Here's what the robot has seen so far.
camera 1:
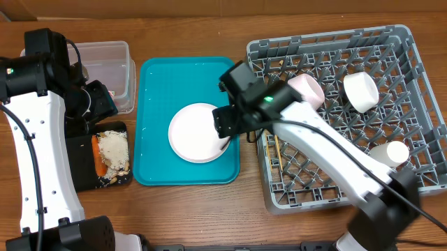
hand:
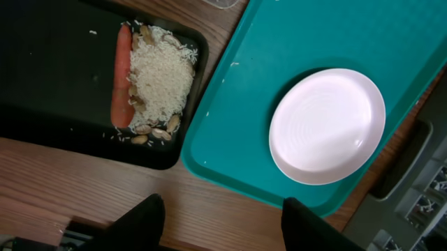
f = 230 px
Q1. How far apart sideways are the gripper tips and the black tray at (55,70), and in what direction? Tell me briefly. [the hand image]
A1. 21.4 cm to the left, roughly.

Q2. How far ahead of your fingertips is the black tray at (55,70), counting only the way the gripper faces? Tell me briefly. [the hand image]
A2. 21.7 cm or so.

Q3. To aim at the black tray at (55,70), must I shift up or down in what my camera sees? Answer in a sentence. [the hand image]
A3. The answer is up.

